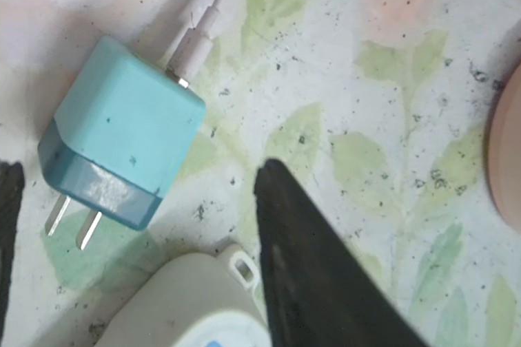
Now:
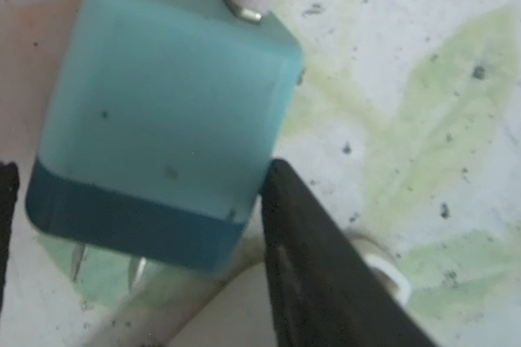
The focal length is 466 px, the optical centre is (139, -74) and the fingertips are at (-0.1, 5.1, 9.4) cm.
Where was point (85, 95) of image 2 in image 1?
[101, 107]
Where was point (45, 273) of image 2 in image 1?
[39, 262]
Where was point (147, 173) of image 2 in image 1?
[121, 158]
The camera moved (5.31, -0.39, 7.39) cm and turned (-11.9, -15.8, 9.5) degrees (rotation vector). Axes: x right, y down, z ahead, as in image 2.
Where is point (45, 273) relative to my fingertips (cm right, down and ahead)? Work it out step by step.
Match in image 1: (39, 262)
Lens distortion: small
Without the rotation = (39, 262) rotated by (11.9, 15.8, -9.5) degrees = (215, 131)
Parallax in x = 215 - 45 = 170 px
Pixels from centre = 215 - 139 = 76 px
Depth = (focal length * move right - pixels from centre * move ahead) / parallax = (466 * 5.31 - 76 * 7.39) / 170 = (2474.46 - 561.64) / 170 = 1912.82 / 170 = 11.3 cm
Right of the camera ~ -2.2 cm
Down from the camera ~ 7.9 cm
From the fingertips = (right, down, depth) - fingertips = (-2.2, 7.9, 11.3) - (-0.1, 5.1, 9.4) = (-2.1, 2.8, 1.9) cm
Between the fingers? no
